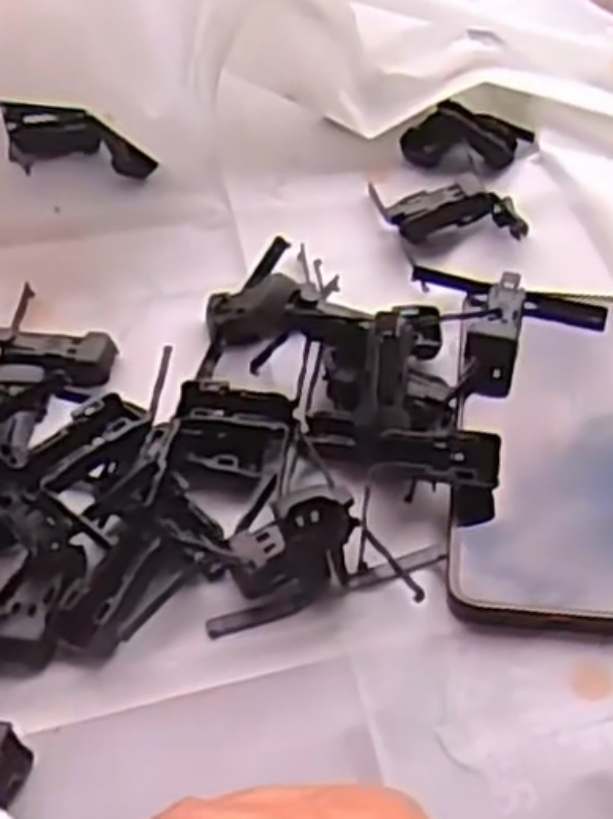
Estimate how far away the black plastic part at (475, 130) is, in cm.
55.6
